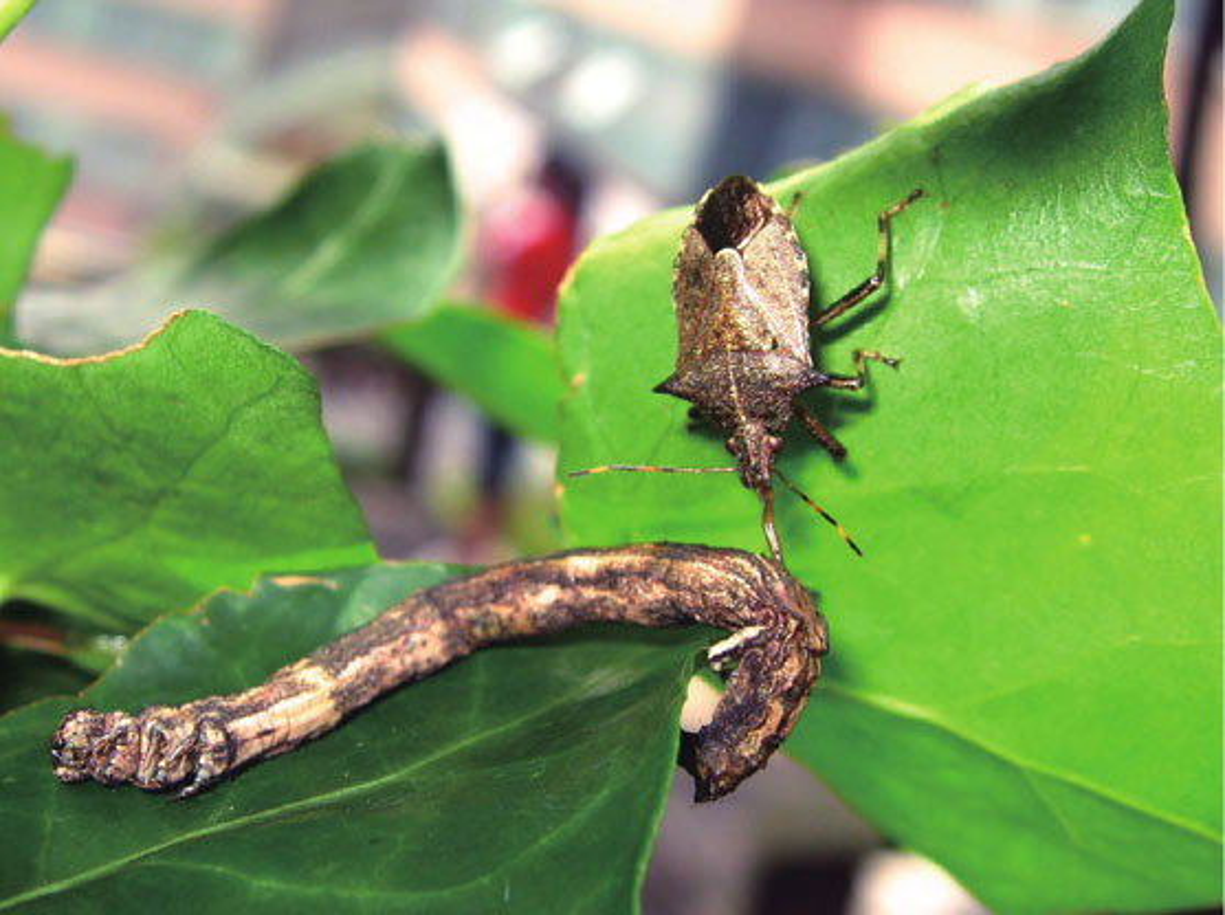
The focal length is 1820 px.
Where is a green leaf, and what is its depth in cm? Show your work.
Position in the image: (293, 262)
Edges: (29, 342), (456, 210)
Apparent span = sqrt((456 - 29)**2 + (342 - 210)**2) = 447 px
Actual span ~ 2.4 cm
Distance from the camera = focal length * actual span / apparent span = 1820 * 2.4 / 447 = 9.8 cm
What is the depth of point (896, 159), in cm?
6.5
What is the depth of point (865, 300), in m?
0.068
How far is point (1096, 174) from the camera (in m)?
0.062
